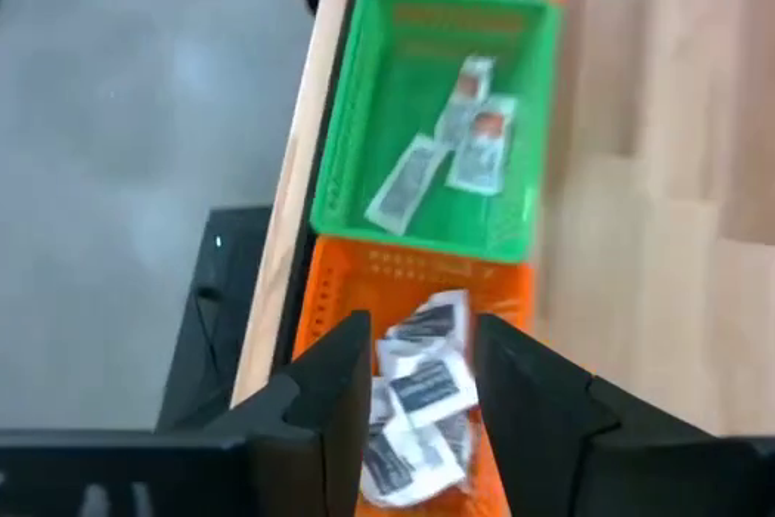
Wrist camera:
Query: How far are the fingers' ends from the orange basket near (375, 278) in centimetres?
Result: 19.2cm
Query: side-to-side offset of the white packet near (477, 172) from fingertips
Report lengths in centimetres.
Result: 4.5cm to the right
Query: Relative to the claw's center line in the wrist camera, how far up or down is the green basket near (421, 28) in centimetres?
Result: 8.7cm up
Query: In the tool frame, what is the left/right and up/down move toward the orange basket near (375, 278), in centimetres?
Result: 2.0cm to the left, then 6.1cm down
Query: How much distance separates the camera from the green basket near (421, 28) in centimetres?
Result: 29.8cm
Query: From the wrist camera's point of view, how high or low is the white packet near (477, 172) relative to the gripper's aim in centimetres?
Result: 0.1cm up
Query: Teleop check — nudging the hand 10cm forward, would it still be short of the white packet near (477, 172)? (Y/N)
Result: Y
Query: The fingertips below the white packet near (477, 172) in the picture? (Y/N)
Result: Y
